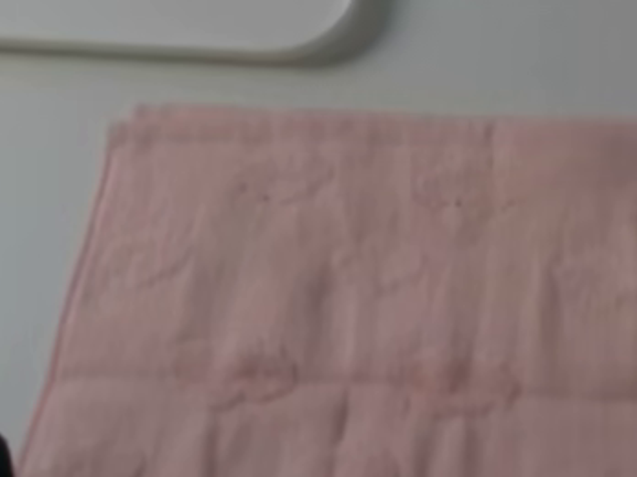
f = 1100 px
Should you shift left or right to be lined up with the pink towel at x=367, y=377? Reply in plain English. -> The answer is left.
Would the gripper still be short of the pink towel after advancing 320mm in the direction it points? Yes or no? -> No.
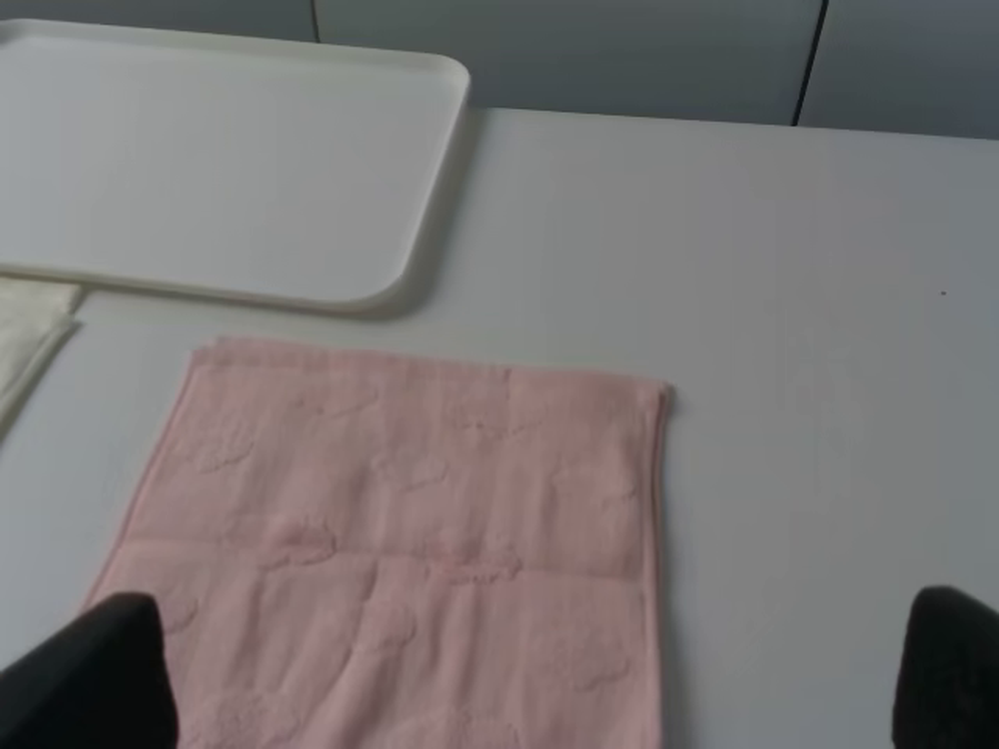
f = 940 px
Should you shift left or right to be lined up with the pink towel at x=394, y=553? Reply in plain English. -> The answer is left.
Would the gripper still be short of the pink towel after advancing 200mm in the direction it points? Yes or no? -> Yes.
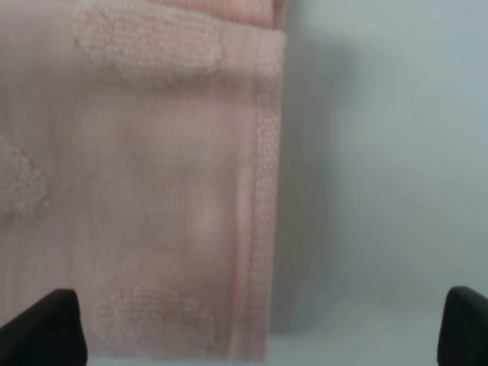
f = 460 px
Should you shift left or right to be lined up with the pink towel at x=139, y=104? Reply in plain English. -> The answer is left.
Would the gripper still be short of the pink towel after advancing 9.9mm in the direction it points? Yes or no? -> Yes.
